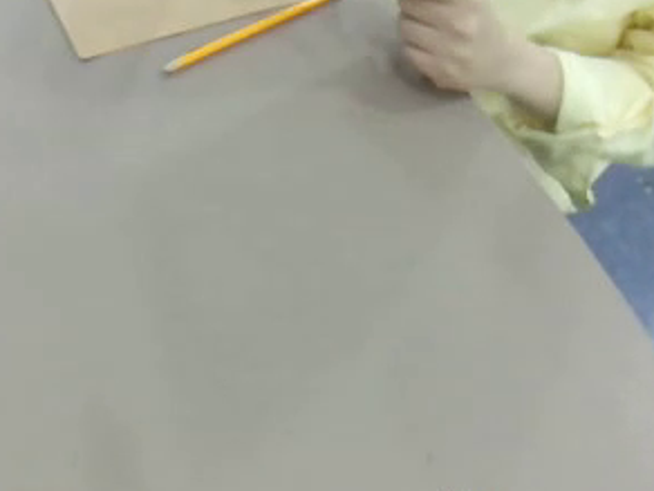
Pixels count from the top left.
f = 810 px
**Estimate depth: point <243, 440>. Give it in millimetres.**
480 millimetres

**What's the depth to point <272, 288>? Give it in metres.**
0.535 metres

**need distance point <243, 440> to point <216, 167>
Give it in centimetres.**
19.9 centimetres

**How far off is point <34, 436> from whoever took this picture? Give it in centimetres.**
45.2 centimetres

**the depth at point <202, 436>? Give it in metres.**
0.475 metres

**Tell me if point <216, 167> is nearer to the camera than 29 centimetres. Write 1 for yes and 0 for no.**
0

